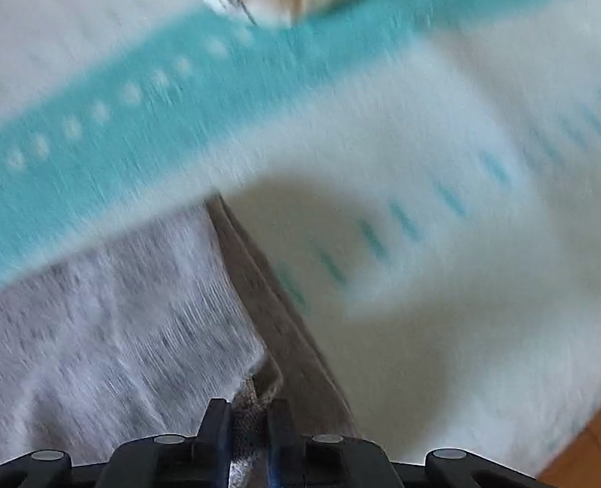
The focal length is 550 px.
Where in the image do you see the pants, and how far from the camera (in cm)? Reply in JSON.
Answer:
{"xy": [76, 354], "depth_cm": 18.7}

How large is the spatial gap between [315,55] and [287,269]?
11.7 cm

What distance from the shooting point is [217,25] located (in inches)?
11.22

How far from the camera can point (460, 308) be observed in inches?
8.09

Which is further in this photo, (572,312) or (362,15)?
(362,15)

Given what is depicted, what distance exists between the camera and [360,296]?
0.21m

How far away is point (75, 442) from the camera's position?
0.17 meters

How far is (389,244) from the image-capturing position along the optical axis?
21.9 cm

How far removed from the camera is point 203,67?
10.66 inches

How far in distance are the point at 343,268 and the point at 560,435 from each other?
10.7 cm

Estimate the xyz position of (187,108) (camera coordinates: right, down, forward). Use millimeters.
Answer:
(-53, -66, 259)

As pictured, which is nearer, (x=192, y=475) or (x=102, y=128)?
(x=192, y=475)

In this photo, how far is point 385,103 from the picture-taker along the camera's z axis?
25.2 cm

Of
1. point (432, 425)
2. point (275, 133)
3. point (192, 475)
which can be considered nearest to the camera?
point (192, 475)

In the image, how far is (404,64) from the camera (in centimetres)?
26.2

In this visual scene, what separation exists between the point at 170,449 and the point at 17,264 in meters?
0.17

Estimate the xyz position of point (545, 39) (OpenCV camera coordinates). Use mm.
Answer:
(134, -112, 267)

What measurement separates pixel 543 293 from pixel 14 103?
0.29 metres
